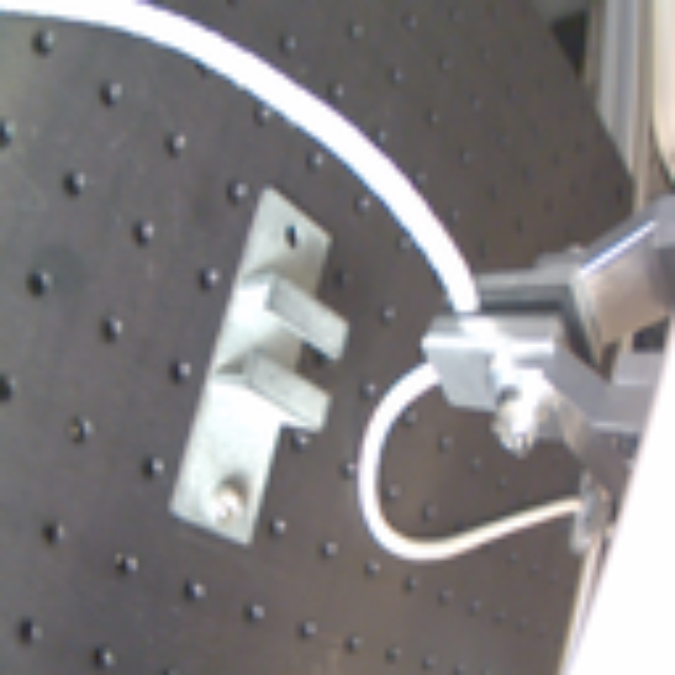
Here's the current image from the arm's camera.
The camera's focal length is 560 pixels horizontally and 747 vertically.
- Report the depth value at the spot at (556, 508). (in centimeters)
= 29.4
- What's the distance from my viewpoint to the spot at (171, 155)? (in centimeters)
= 17.2
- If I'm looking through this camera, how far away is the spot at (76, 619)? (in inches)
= 6.0
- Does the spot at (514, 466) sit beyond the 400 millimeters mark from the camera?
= no
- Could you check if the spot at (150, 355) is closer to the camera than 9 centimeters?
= no
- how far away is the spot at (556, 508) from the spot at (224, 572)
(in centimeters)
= 19.7
